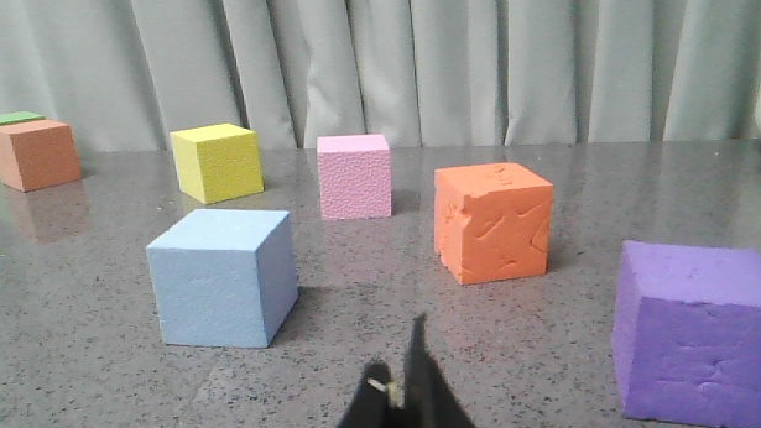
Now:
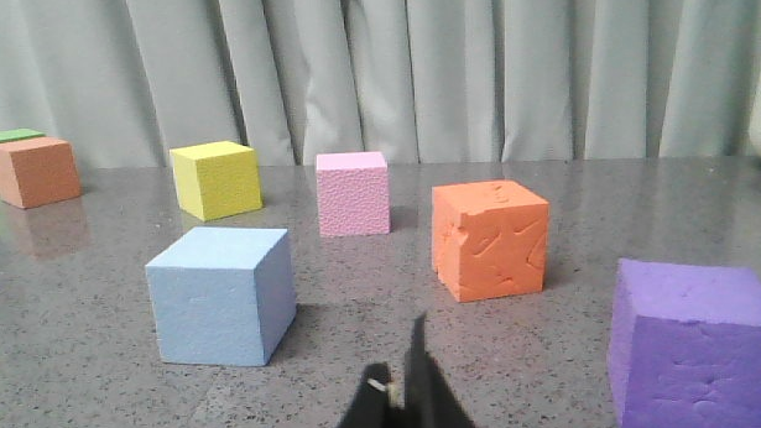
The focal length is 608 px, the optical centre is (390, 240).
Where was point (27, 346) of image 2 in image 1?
[29, 328]
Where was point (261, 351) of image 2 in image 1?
[263, 333]
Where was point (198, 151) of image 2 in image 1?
[199, 134]
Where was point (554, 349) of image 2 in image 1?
[558, 331]
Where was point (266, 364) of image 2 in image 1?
[268, 346]
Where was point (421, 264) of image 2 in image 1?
[423, 247]
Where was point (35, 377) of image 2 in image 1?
[36, 359]
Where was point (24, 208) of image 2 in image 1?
[24, 191]
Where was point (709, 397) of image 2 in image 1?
[714, 379]
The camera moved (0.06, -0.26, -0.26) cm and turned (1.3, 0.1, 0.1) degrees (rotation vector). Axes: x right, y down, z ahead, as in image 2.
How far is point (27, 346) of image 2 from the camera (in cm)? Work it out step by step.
In image 1: (29, 328)
Lens distortion: small
Without the rotation = (29, 328) rotated by (-1.3, -0.1, -0.1) degrees = (26, 343)
Shift in y = 343 - 346 = -3 px, too small to triangulate
Depth by eye ≈ 36.2 cm
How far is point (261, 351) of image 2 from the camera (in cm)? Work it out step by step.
In image 1: (263, 333)
Lens distortion: small
Without the rotation = (263, 333) rotated by (-1.3, -0.1, -0.1) degrees = (262, 347)
Shift in y = 347 - 351 = -4 px, too small to triangulate
Depth by eye ≈ 32.9 cm
